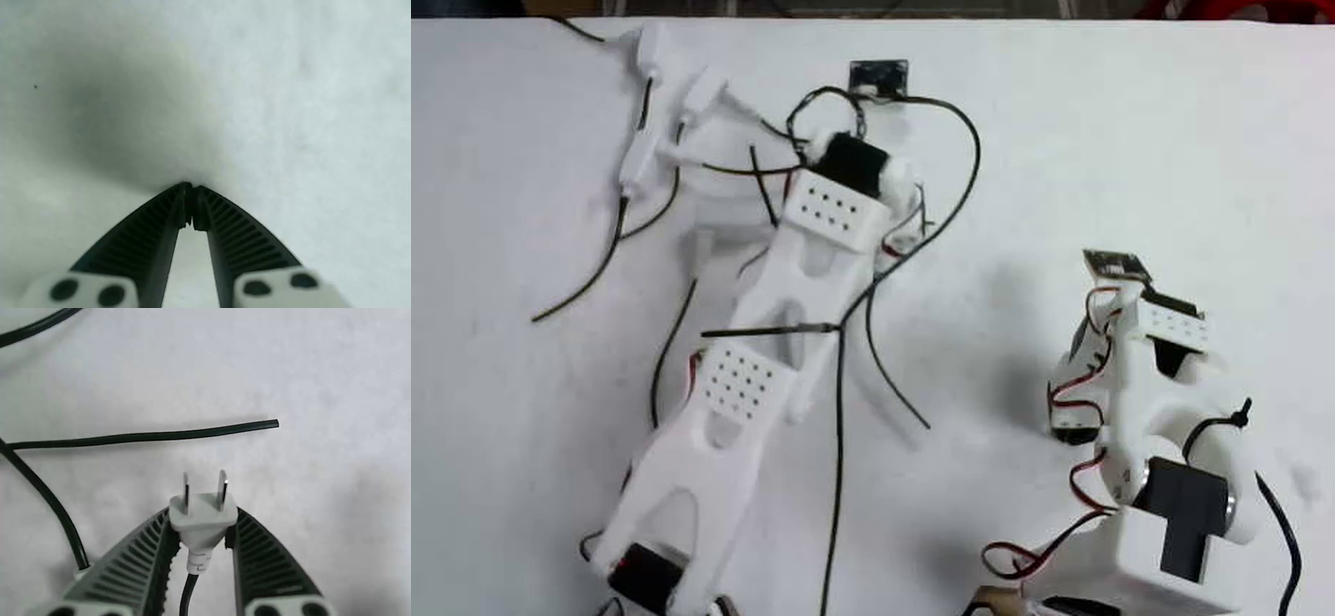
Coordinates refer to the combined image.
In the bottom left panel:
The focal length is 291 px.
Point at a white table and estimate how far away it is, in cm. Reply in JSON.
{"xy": [334, 365], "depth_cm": 17.7}
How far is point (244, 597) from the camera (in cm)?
8.4
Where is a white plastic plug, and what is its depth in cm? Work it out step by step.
Position in the image: (200, 511)
Endpoints: (175, 529), (237, 508)
Size in pixels = sqrt((237 - 175)**2 + (529 - 508)**2) = 65 px
True size ~ 2.7 cm
Depth = focal length * true size / size in pixels = 291 * 2.7 / 65 = 12.1 cm
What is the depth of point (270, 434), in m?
0.181
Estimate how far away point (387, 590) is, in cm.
21.2
